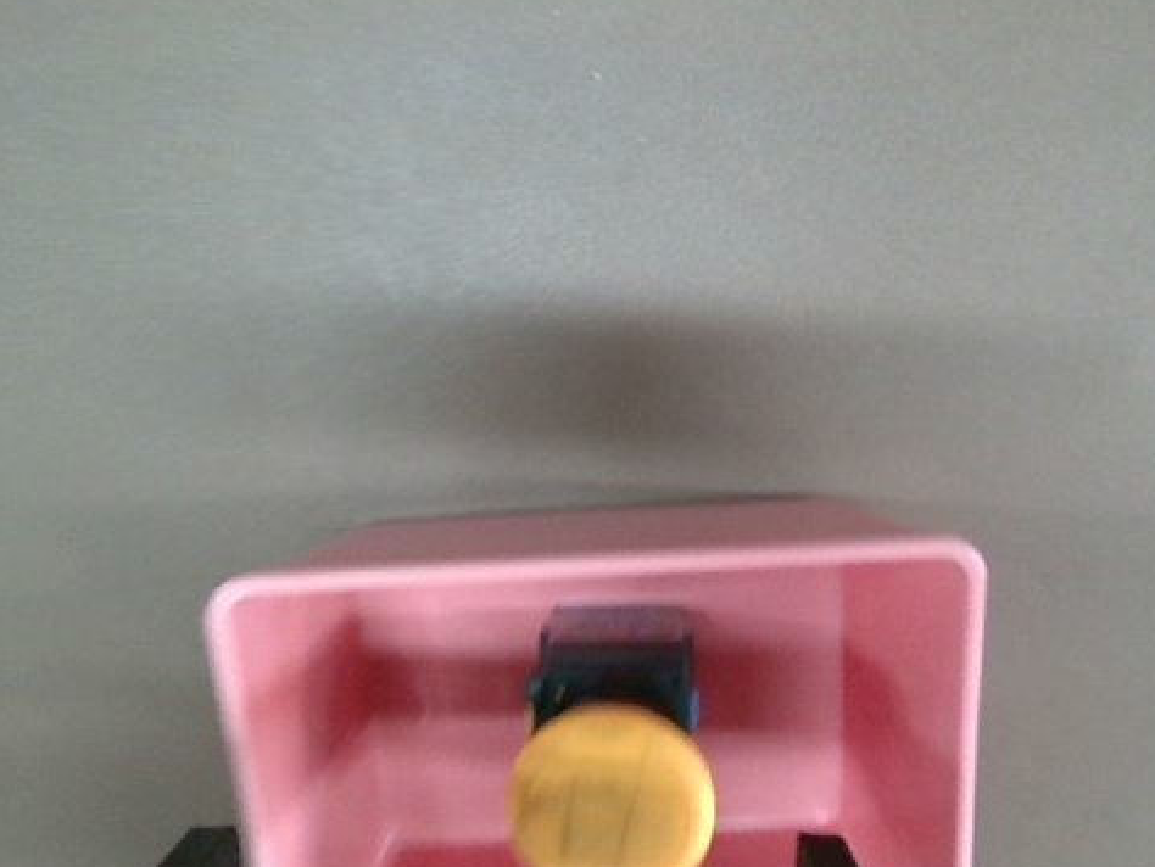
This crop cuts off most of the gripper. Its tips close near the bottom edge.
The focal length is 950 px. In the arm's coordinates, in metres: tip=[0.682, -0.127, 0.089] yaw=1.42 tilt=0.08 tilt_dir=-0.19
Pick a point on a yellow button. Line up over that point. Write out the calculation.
Yellow button: at (612, 809)
Spot straight below the gripper: (529, 825)
Offset right in the picture ~ 0.016 m
Offset up in the picture ~ 0.003 m
Picture right, in the arm's axes = (cos(yaw), sin(yaw)) = (cos(1.42), sin(1.42)) = (0.150, 0.989)
Picture up, in the arm's axes = (-sin(yaw), cos(yaw)) = (-0.989, 0.150)
Move = offset right * picture right + offset up * picture up = 0.016 * (0.150, 0.989) + 0.003 * (-0.989, 0.150) = (-0.001, 0.016) m
Target = tip + move = (0.682, -0.127) + (-0.001, 0.016) = (0.681, -0.111) m
Distance to move = sqrt((-0.001)**2 + 0.016**2) = 0.016 m
Lined up before the move (within 0.02 m)? 0.016 < 0.02, so yes
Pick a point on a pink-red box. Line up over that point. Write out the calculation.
Pink-red box: at (374, 663)
Spot straight below the gripper: (529, 825)
Offset right in the picture ~ -0.045 m
Offset up in the picture ~ 0.003 m
Picture right, in the arm's axes = (cos(yaw), sin(yaw)) = (cos(1.42), sin(1.42)) = (0.150, 0.989)
Picture up, in the arm's axes = (-sin(yaw), cos(yaw)) = (-0.989, 0.150)
Move = offset right * picture right + offset up * picture up = -0.045 * (0.150, 0.989) + 0.003 * (-0.989, 0.150) = (-0.010, -0.044) m
Target = tip + move = (0.682, -0.127) + (-0.010, -0.044) = (0.672, -0.171) m
Distance to move = sqrt((-0.010)**2 + (-0.044)**2) = 0.045 m
Lined up before the move (within 0.02 m)? 0.045 >= 0.02, so no
